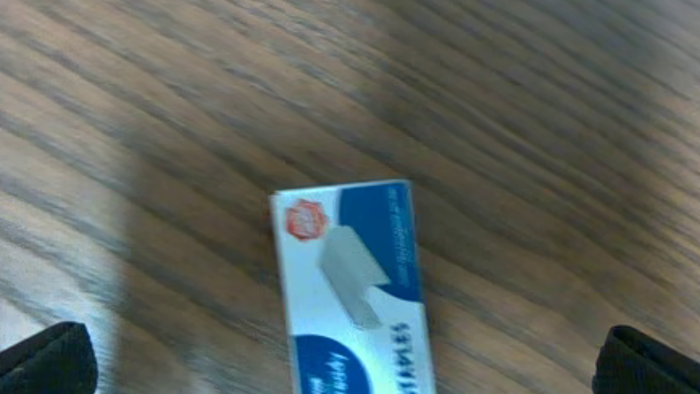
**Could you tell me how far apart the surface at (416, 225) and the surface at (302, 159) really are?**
3.4cm.

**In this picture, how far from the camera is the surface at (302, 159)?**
13.1cm.

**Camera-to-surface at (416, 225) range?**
13.5cm.

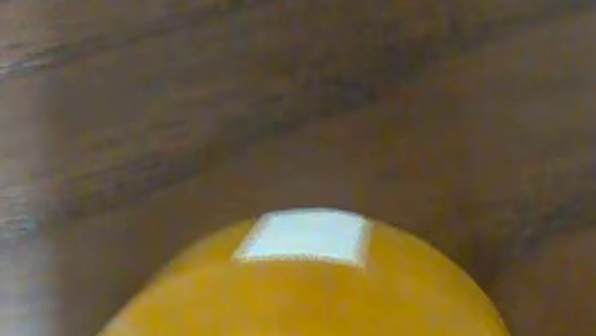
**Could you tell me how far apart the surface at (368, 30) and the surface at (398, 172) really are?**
1.7cm.

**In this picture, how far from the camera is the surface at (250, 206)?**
9.1cm.

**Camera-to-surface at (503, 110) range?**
8.6cm.

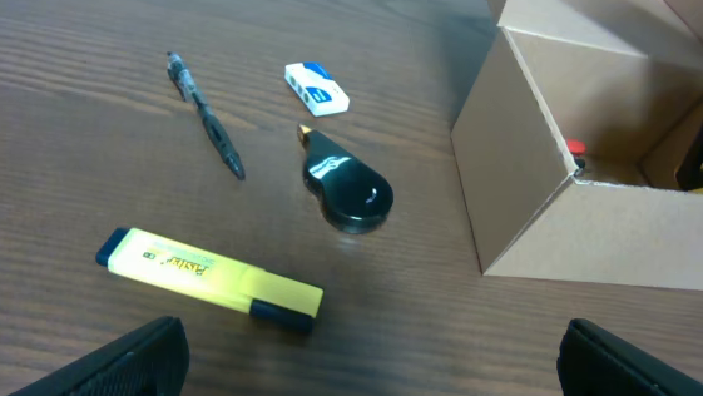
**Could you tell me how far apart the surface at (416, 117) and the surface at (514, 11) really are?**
11.0cm.

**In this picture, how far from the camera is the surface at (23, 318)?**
19.7cm.

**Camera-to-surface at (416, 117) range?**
34.9cm.

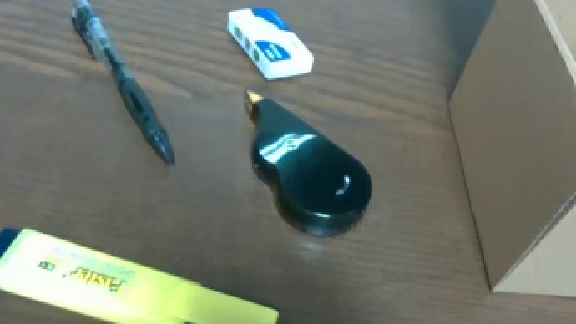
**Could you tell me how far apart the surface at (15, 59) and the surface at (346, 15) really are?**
20.9cm.

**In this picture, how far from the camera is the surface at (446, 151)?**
31.1cm.

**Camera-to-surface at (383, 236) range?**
26.5cm.

